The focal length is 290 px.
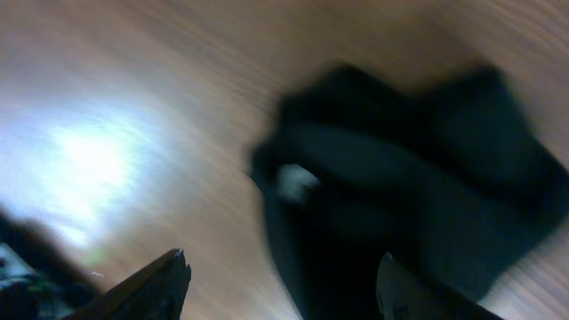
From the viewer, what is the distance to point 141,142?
31.5 cm

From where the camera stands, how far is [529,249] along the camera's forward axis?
0.23m

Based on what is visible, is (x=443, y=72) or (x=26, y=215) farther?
(x=26, y=215)

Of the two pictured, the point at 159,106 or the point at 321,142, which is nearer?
the point at 321,142

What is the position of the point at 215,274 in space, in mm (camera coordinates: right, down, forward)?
(-72, 126, 314)

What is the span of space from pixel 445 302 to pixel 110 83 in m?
0.36

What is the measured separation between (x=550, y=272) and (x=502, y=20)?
0.684ft

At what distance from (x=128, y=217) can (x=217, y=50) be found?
21.4cm

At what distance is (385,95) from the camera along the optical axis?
0.821 ft

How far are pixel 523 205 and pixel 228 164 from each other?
0.26m

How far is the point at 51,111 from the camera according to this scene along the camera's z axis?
34.0 cm

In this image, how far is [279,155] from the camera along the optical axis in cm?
27.3

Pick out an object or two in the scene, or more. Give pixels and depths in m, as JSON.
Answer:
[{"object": "black garment", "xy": [418, 196], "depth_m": 0.247}]

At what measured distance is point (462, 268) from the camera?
0.24 meters

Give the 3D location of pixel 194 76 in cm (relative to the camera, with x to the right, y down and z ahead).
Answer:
(-8.8, -8.4, 29.1)

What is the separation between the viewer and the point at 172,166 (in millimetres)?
309

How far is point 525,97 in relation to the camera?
0.745 feet

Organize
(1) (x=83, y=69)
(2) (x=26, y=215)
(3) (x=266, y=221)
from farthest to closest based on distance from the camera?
(2) (x=26, y=215)
(1) (x=83, y=69)
(3) (x=266, y=221)
